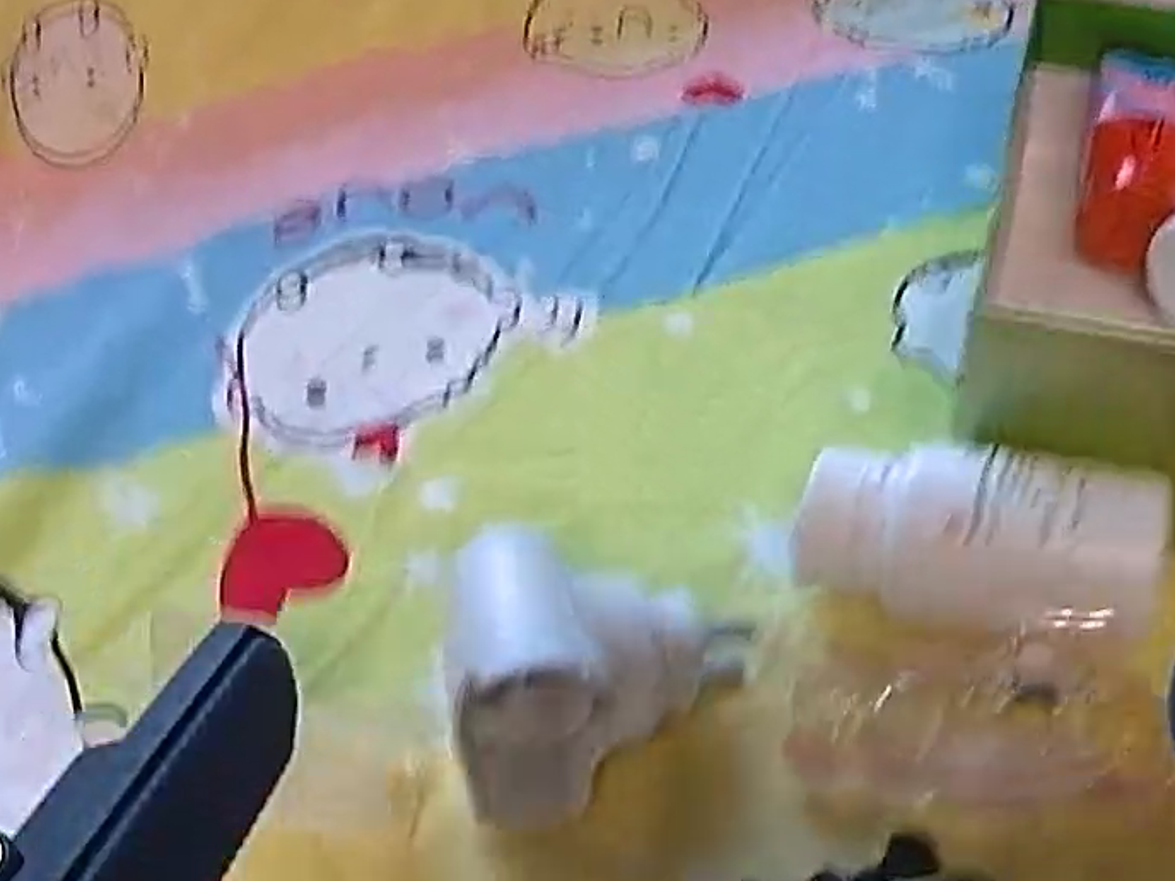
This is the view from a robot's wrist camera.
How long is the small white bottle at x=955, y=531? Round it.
about 8 cm
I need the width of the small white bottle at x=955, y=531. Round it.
about 4 cm
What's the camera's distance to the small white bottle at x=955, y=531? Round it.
about 22 cm
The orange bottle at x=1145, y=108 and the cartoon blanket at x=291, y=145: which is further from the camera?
the cartoon blanket
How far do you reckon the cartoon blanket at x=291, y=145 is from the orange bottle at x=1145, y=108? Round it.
about 36 cm
